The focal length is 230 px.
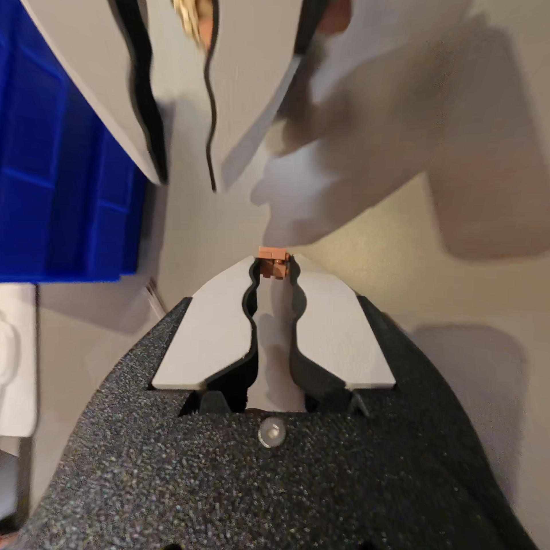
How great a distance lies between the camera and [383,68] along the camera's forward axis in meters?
0.145

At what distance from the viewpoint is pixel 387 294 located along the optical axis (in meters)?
0.135

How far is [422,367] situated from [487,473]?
0.079 feet

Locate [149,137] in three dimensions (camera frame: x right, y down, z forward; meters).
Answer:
(-0.044, -0.048, 0.081)

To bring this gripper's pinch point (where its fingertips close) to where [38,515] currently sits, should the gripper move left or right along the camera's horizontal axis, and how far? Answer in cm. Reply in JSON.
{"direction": "left", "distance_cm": 4.2}

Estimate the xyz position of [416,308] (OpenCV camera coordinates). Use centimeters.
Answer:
(7.8, 1.9, 12.8)

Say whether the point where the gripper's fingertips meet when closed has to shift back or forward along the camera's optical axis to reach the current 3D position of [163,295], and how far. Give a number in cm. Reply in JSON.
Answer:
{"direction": "forward", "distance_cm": 7.2}

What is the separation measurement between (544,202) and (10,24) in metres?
0.307

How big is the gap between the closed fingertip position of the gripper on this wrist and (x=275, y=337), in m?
0.058

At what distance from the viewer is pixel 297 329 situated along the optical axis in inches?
3.11

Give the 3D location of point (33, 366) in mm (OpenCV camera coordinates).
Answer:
(-321, 122, 307)

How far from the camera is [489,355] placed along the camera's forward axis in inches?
4.44

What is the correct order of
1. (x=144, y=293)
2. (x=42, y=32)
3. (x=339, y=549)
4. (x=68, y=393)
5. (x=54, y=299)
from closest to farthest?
(x=339, y=549), (x=42, y=32), (x=144, y=293), (x=68, y=393), (x=54, y=299)

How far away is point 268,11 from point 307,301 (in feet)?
0.282

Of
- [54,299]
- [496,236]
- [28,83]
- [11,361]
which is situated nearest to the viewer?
[496,236]

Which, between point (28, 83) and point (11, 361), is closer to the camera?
point (28, 83)

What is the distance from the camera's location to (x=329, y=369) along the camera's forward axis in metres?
0.066

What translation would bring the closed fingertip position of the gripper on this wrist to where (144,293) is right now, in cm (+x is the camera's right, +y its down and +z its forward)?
(-12.4, 2.7, 7.6)

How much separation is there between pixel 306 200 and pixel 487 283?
112 mm

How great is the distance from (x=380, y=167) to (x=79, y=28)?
0.142 m

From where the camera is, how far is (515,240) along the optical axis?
0.368 ft

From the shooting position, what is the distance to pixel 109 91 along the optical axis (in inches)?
2.77

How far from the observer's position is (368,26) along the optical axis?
5.95 inches

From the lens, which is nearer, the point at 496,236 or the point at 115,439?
the point at 115,439

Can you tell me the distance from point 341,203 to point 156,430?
0.146 m

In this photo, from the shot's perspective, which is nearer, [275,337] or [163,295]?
[275,337]

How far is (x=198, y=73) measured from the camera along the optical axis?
217mm
